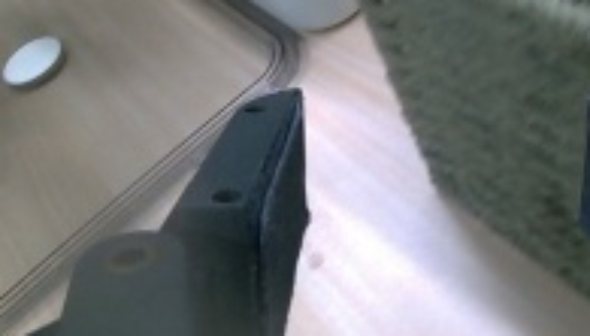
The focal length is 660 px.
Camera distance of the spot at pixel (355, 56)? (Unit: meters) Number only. 0.300
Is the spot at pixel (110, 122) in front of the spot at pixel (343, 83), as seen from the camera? no
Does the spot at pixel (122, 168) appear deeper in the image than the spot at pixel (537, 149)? yes
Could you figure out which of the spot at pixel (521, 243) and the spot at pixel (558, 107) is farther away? spot at pixel (521, 243)
